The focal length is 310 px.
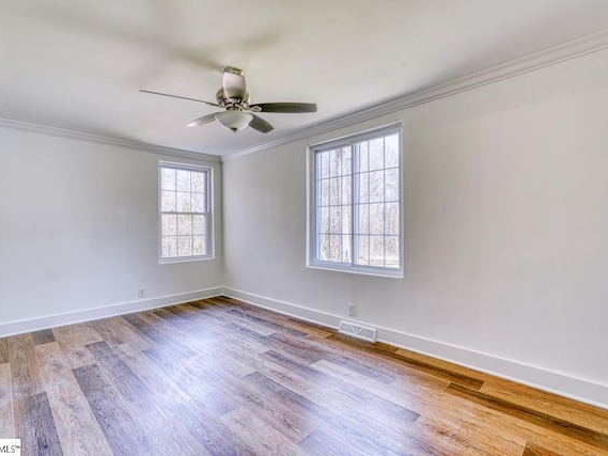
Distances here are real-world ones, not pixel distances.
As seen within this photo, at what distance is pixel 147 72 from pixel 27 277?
3.13 m

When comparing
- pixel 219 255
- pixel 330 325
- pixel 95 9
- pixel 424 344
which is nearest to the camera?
pixel 95 9

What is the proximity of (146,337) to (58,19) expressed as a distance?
121 inches

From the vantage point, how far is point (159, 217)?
16.4 feet

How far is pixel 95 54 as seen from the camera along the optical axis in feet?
7.53

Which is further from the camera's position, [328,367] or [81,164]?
[81,164]

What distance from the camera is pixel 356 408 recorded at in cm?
218

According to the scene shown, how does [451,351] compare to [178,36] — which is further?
[451,351]

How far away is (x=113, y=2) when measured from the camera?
176 cm

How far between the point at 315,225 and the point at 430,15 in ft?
9.00

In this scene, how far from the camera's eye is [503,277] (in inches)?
100

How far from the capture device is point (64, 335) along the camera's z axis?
12.1ft

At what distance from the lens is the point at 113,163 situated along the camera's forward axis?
4.51m

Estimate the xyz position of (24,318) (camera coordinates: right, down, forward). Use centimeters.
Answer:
(-341, 111, 382)

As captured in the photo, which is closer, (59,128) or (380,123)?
(380,123)

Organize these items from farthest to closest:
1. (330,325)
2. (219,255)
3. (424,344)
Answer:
(219,255) > (330,325) > (424,344)

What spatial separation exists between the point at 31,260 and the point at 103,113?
2.07m

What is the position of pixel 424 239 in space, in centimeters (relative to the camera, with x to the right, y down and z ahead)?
(120, 12, 303)

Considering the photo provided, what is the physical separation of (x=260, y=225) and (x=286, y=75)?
2.69 metres

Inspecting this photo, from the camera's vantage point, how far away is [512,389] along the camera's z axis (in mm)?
2367

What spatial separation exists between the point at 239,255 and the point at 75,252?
2276mm

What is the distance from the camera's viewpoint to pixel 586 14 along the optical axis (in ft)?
6.10

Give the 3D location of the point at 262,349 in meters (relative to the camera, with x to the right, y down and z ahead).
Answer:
(-0.43, 1.28, 3.23)
